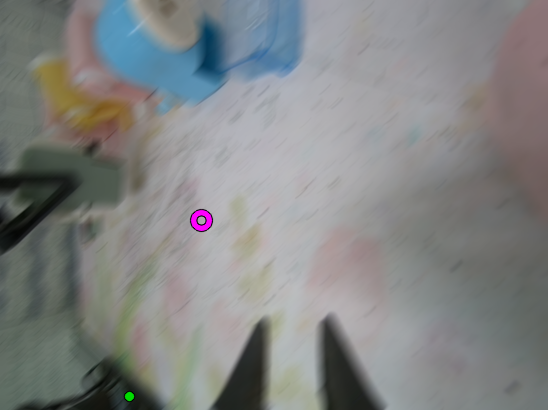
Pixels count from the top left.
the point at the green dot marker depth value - 35.3cm.
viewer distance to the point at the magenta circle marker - 24.8cm.
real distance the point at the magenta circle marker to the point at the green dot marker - 29.5cm.
